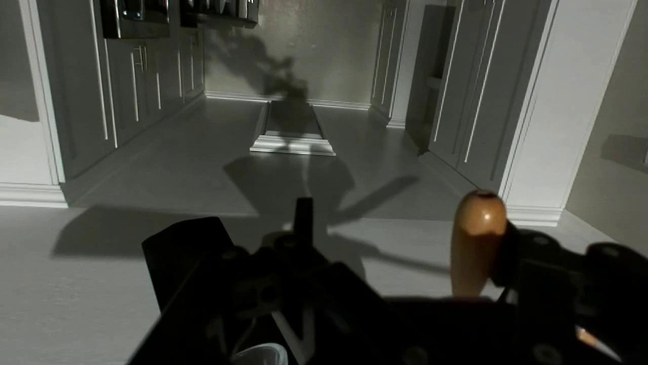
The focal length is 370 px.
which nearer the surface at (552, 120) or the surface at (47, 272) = surface at (47, 272)
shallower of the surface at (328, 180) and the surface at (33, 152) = surface at (33, 152)
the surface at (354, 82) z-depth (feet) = 13.2
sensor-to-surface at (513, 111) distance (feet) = 5.0
